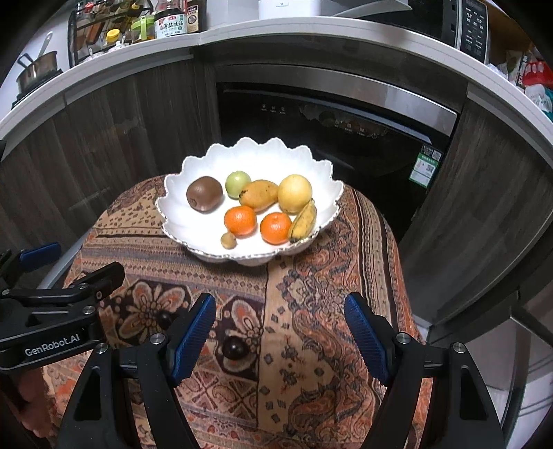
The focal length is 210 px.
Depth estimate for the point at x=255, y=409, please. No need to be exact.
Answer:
17 cm
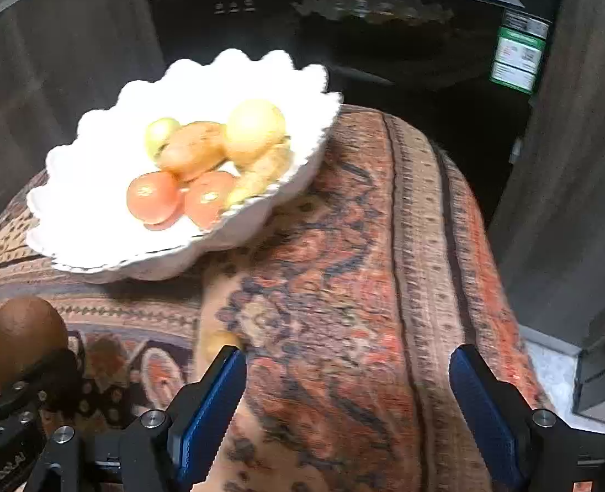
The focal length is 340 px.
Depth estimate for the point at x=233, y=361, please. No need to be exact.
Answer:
11 cm
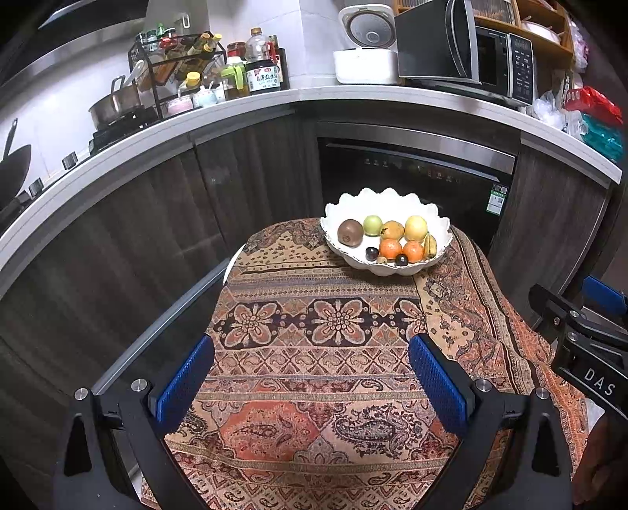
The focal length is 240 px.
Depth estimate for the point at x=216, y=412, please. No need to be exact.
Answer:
29 cm
